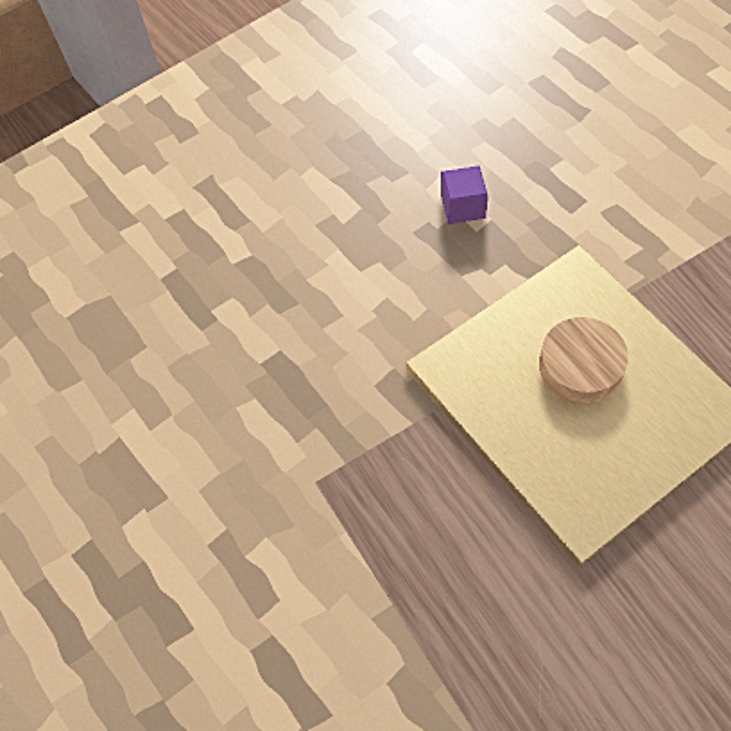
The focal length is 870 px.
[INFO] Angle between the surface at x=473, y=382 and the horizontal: 0 deg
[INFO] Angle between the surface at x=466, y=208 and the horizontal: 89 deg
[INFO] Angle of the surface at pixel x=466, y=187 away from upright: 89 deg
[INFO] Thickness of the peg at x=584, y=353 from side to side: 5.2cm
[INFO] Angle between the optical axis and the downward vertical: 29 deg
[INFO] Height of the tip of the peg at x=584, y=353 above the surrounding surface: 1.5cm
